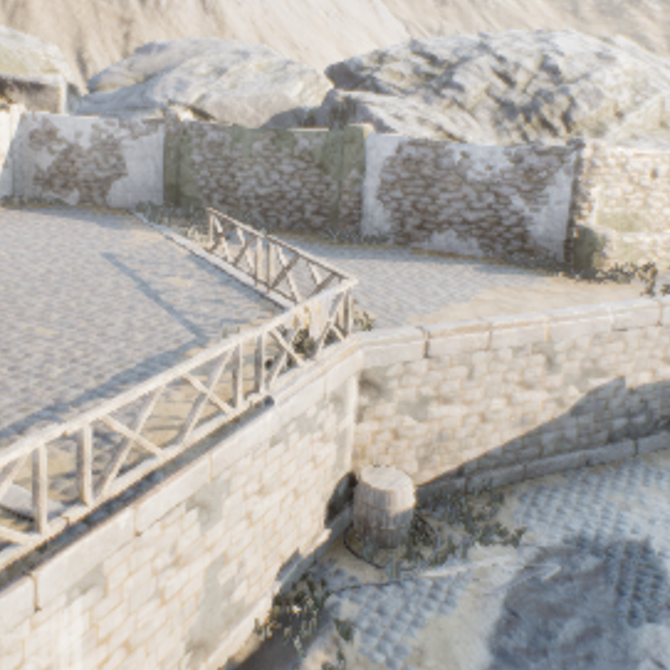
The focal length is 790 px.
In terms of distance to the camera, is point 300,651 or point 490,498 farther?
point 490,498

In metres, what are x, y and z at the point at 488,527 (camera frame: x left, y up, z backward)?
(-2.61, -3.29, -14.58)

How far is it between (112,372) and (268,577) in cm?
386

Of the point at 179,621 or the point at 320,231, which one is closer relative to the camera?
the point at 179,621

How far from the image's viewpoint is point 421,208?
2161 cm

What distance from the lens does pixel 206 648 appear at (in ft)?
35.4

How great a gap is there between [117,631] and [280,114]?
20.6 meters

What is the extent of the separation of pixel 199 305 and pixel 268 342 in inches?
99.2

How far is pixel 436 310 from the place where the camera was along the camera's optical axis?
16.2m

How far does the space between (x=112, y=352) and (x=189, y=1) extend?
4431 cm

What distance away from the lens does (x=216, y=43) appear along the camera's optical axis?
3132 centimetres

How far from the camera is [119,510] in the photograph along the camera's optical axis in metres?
8.40

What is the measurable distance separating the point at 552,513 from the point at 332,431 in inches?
195

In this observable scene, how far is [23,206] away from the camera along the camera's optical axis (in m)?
25.0

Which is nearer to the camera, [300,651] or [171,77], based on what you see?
[300,651]

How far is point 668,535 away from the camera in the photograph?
15.2 meters

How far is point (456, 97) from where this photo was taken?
27492 mm

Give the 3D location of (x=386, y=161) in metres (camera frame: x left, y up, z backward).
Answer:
(-1.36, 4.85, -21.66)

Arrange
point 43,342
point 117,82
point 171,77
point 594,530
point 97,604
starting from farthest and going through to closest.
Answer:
point 117,82, point 171,77, point 594,530, point 43,342, point 97,604

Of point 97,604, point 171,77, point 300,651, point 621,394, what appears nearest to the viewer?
point 97,604

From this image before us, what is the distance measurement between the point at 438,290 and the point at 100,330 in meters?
7.59

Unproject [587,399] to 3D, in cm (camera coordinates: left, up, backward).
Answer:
(-513, -123, -1713)

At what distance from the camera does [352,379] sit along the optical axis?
544 inches
